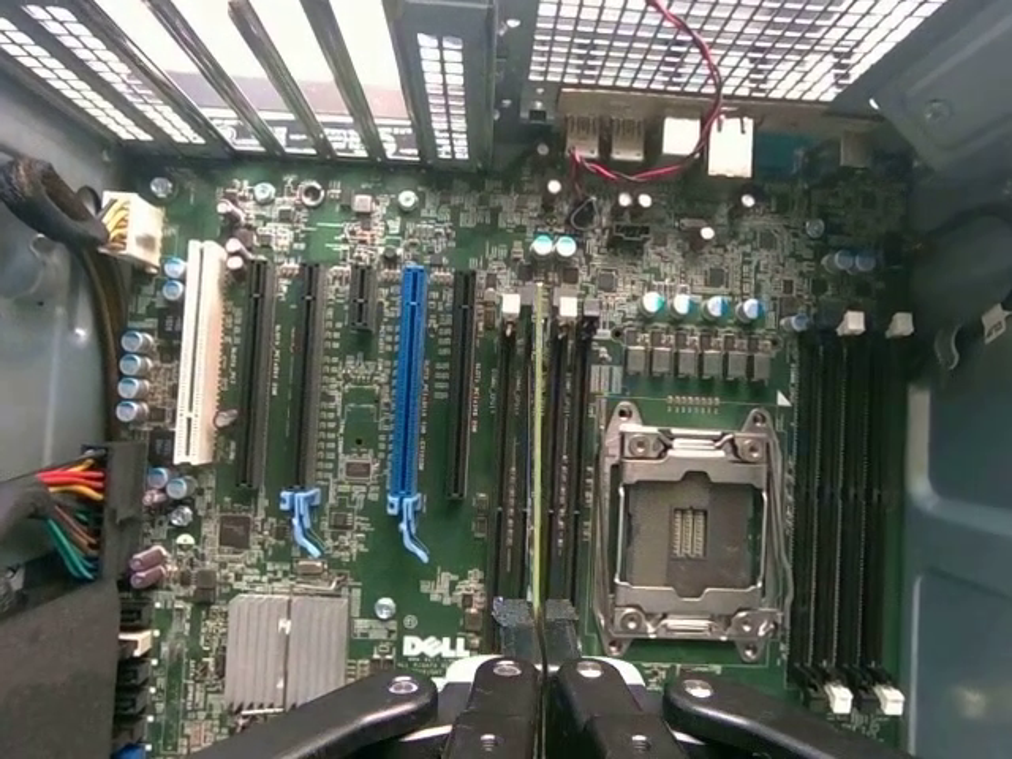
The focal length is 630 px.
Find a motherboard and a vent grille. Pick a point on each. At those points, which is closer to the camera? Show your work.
Motherboard: at (422, 396), depth: about 25.4 cm
Vent grille: at (778, 48), depth: about 19.4 cm
Compare the depths: 19.4 < 25.4
Closer: vent grille
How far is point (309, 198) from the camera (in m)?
0.256
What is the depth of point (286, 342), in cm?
25.3
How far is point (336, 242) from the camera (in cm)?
25.5
